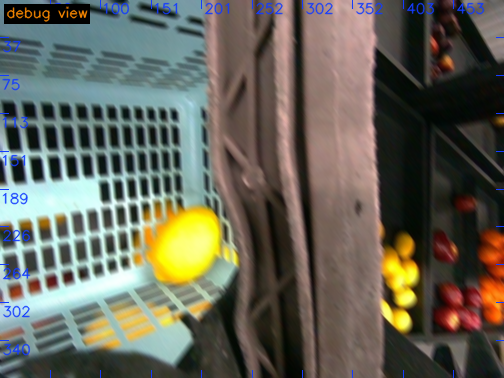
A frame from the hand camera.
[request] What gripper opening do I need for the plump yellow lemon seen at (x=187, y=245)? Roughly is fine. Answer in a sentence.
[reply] For the plump yellow lemon seen at (x=187, y=245), the width is 82 millimetres.
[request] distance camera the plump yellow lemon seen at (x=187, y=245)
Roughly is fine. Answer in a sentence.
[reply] The plump yellow lemon seen at (x=187, y=245) sits 321 millimetres from the camera.
